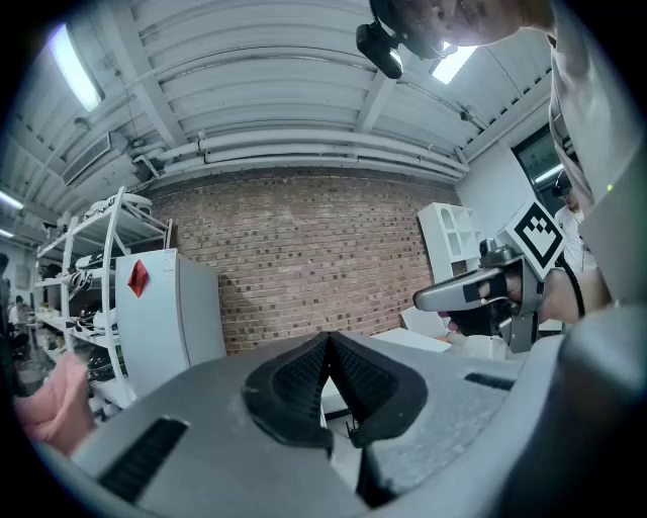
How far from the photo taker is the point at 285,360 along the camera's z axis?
0.208 feet

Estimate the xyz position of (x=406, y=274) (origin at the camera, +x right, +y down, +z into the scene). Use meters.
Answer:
(0.874, 0.191, 1.522)

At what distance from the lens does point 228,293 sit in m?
1.14

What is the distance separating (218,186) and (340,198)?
1.29 m

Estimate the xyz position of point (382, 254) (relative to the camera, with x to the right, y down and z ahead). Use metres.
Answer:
(0.586, -0.026, 1.511)

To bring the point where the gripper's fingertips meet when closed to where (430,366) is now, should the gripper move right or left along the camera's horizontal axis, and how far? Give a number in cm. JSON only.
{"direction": "right", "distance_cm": 3.7}

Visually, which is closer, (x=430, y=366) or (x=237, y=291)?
(x=430, y=366)

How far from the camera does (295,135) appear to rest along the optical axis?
1.10 m

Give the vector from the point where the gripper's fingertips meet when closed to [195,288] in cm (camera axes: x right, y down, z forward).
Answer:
(-79.1, 13.9, 63.7)

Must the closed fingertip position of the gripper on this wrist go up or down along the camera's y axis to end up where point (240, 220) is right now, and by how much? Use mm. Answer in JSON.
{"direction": "up", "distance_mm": 398}

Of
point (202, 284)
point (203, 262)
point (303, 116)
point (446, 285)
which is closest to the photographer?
point (446, 285)

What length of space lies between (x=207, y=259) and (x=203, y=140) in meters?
1.06

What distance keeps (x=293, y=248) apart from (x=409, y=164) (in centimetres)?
188.9

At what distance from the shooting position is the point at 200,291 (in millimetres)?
800

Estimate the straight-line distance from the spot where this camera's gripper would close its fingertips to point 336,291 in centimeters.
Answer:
125.4

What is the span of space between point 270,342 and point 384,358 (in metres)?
1.35

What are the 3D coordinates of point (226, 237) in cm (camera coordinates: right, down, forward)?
(-89.3, -17.9, 123.6)

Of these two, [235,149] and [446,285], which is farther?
[235,149]

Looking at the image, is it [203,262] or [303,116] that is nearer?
[203,262]

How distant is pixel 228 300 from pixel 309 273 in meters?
0.74

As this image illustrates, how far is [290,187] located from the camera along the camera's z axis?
1.47 meters

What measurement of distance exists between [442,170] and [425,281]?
5.459ft

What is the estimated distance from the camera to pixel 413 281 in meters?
1.52

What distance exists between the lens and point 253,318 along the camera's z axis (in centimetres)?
114.6

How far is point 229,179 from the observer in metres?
1.36

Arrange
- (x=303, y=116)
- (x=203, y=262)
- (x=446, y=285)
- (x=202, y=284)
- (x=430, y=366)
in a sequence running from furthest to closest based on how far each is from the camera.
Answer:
(x=303, y=116) → (x=203, y=262) → (x=202, y=284) → (x=446, y=285) → (x=430, y=366)

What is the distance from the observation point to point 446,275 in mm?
1351
